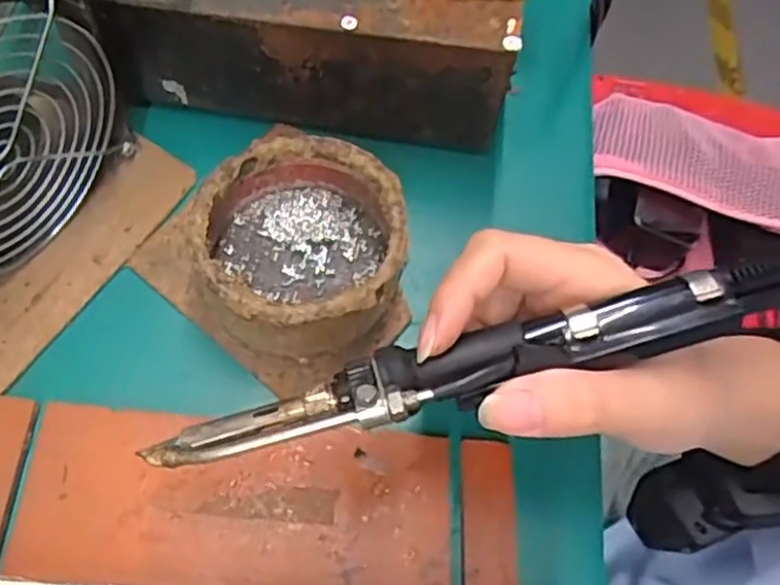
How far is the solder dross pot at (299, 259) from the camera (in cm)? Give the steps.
Opposite edges: (298, 134), (298, 360)
True size ≈ 9.1 cm
Apparent size = 360 − 134 = 226 px
Focal length ≈ 730 px
Distance = focal length × true size ÷ apparent size = 730 × 9.1 ÷ 226 = 29.4 cm
